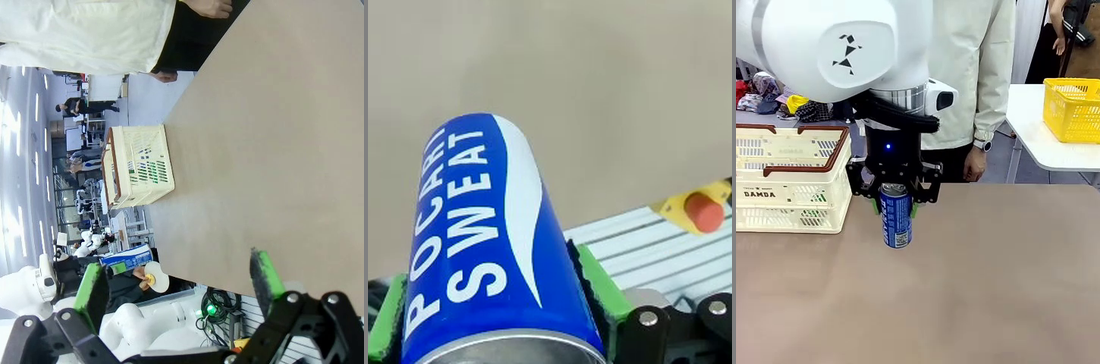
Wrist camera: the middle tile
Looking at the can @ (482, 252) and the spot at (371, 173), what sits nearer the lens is the can @ (482, 252).
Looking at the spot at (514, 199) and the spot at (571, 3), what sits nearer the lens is the spot at (514, 199).
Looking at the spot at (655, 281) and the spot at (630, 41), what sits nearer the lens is the spot at (630, 41).
